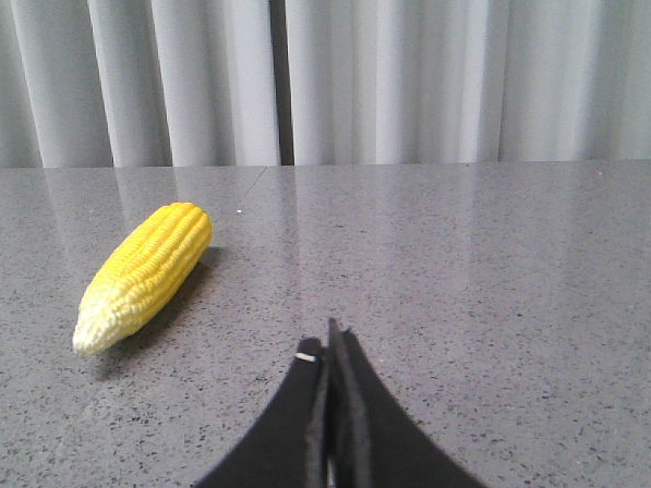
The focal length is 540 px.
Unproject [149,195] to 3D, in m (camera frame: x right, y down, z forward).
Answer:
(-0.204, -0.056, 0.622)

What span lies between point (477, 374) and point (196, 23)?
2.003ft

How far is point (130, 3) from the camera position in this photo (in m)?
0.70

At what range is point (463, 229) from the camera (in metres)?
0.49

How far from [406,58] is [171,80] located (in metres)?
0.31

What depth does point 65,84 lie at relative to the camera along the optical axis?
738mm

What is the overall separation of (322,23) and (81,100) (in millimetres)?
356

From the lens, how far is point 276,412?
0.274 ft

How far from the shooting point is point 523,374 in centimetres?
28.6

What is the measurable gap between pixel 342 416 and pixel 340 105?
67.3 centimetres

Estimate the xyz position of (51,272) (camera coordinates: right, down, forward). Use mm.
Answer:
(-216, 23, 426)

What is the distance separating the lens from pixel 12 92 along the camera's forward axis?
75.8 cm

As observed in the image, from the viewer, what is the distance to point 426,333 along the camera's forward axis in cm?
32.5

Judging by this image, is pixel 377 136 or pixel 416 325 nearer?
pixel 416 325

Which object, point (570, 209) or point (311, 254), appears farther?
point (570, 209)

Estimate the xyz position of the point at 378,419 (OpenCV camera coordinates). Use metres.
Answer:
(0.008, 0.026, 0.081)

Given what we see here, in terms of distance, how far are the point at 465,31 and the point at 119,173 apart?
485 millimetres

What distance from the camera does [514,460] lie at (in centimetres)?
23.1

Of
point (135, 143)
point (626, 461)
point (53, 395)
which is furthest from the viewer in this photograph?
point (135, 143)

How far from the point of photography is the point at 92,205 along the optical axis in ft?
1.94

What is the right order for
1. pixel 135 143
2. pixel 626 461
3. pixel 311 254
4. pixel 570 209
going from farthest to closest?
pixel 135 143, pixel 570 209, pixel 311 254, pixel 626 461

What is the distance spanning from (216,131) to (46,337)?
0.49m

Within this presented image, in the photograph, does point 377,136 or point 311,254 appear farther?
point 377,136
